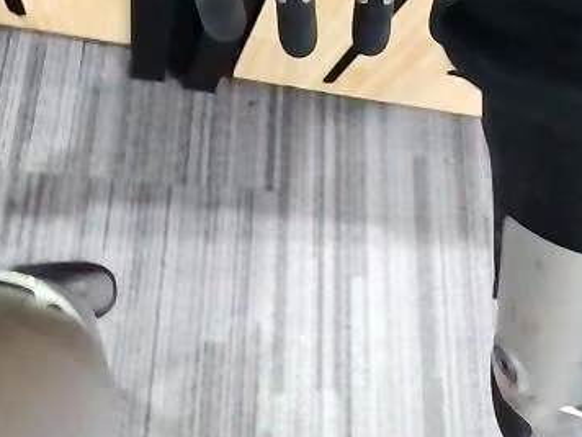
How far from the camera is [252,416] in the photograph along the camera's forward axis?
613 millimetres

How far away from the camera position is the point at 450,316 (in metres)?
0.700

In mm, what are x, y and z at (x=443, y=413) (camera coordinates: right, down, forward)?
(206, 259, 674)

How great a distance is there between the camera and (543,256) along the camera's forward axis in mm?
83

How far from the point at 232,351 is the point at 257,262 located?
0.106 m

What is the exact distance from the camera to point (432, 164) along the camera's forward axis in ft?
2.409

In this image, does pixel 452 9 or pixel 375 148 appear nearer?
pixel 452 9

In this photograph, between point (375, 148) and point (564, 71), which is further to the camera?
point (375, 148)

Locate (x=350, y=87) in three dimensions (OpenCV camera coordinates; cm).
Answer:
(7.6, -16.8, 61.5)

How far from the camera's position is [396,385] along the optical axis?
0.664 m

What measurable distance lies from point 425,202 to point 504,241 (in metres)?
0.649

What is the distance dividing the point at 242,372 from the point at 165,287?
135 mm

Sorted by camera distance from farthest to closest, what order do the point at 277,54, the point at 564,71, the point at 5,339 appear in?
the point at 277,54
the point at 5,339
the point at 564,71

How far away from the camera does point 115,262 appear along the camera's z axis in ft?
1.959

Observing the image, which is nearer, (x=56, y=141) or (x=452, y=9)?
(x=452, y=9)

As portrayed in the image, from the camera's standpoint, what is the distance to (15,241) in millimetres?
574

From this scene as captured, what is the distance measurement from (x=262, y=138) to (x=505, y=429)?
0.580 m

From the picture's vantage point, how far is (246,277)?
63.6 cm

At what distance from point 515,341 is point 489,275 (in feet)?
2.226

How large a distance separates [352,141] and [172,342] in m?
0.351

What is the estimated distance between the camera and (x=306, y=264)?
660 mm

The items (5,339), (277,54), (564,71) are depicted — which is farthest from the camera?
(277,54)

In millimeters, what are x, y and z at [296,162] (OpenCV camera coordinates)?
(8, -77, 678)
